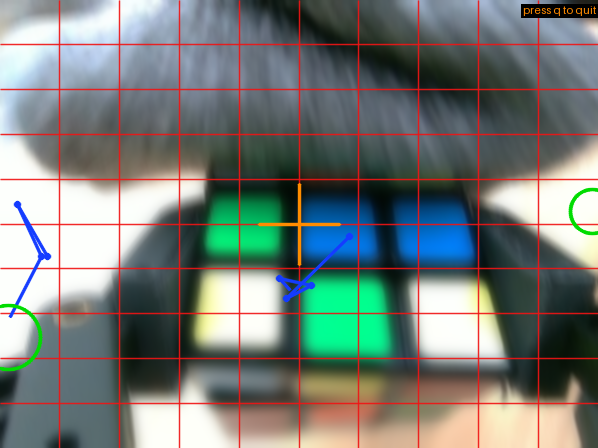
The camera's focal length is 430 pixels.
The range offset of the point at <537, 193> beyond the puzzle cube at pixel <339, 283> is 17.7 centimetres.
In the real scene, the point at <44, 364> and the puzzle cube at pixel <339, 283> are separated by 5.1 centimetres, point to point.
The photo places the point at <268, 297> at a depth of 8.1 centimetres.
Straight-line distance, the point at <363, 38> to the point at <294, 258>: 4.3 centimetres.
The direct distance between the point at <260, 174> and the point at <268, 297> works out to 2.8 centimetres.
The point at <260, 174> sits 9.4 centimetres from the camera.
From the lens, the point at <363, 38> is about 7.2 centimetres away.
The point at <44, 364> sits 5.7 centimetres from the camera.
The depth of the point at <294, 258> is 8.8 centimetres.
